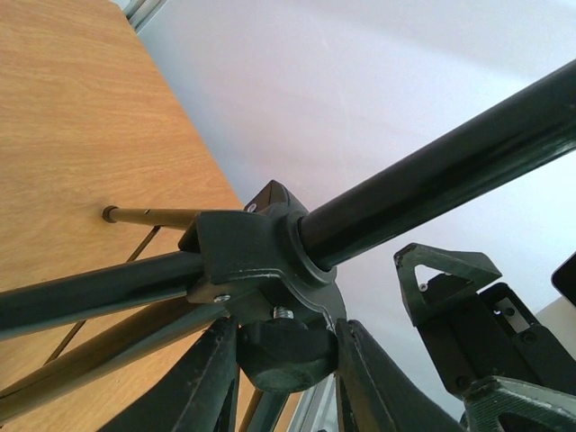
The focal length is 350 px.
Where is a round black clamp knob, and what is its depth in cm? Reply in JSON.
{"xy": [286, 347], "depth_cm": 8.5}
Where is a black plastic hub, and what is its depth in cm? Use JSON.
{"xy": [261, 262], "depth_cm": 9.5}
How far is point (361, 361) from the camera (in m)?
0.08
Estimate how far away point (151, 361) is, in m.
0.34
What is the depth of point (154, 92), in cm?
57.5
